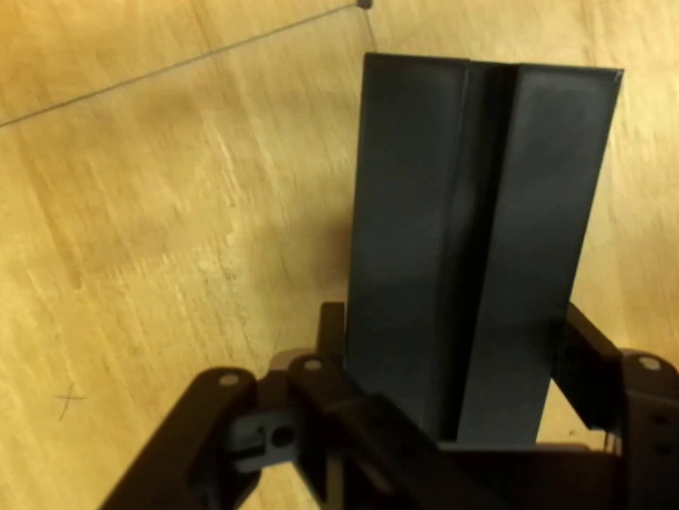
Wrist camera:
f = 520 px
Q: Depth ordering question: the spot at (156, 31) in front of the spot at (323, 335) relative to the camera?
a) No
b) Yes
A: a
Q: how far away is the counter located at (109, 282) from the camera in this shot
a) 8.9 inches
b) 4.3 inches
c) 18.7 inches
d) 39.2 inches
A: a
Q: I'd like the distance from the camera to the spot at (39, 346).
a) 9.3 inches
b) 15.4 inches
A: a
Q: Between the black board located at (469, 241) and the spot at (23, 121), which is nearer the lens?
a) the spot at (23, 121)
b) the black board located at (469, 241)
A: b
